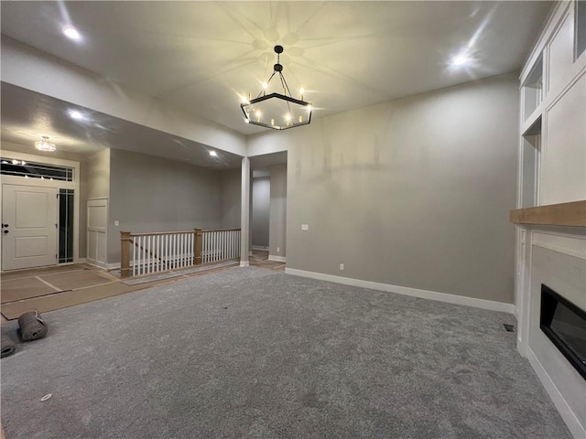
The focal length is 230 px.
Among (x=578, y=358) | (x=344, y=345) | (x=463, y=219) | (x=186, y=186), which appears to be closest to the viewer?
(x=578, y=358)

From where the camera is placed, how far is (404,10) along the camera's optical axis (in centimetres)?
226

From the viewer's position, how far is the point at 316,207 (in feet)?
16.2

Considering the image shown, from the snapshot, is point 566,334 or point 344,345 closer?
point 566,334

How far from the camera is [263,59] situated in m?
3.00

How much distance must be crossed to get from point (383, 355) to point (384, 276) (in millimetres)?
2108

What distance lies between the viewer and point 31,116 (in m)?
3.76

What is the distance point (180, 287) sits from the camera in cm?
423

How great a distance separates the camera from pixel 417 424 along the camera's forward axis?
1.46 meters

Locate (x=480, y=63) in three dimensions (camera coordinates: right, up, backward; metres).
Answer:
(2.47, 2.06, -3.02)

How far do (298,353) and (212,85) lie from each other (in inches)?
156

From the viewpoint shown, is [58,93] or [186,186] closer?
[58,93]

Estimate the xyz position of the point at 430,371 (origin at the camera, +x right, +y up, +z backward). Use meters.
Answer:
(1.18, -1.31, -1.96)

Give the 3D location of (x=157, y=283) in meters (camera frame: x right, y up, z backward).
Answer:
(-2.65, -1.26, -4.46)

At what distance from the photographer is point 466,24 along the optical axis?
2.40m

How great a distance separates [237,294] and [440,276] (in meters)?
3.31

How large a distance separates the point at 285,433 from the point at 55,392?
68.4 inches

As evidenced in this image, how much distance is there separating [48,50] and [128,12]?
155 cm

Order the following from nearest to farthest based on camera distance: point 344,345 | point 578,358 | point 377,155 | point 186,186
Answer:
point 578,358, point 344,345, point 377,155, point 186,186

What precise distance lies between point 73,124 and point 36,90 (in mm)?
1389

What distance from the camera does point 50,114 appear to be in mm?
3670

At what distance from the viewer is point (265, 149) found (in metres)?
5.70

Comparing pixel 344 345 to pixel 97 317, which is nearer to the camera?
pixel 344 345
